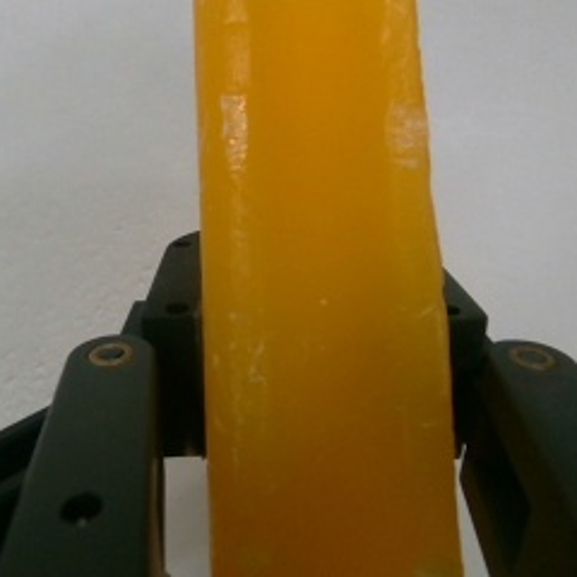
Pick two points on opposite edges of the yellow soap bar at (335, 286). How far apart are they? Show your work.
Real size ≈ 3.4 cm
Endpoints: (203, 292), (441, 282)
Apparent size = √((441 − 203)² + (292 − 282)²) = 238 px
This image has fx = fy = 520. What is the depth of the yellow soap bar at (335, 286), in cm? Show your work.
Depth = focal length × real size / apparent size = 520 × 3.4 / 238 = 7.4 cm
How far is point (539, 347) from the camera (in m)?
0.079
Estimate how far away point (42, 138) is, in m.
0.162
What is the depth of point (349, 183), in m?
0.075
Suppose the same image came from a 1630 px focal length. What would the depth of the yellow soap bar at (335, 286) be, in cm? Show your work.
Depth = focal length × real size / apparent size = 1630 × 3.4 / 238 = 23.3 cm
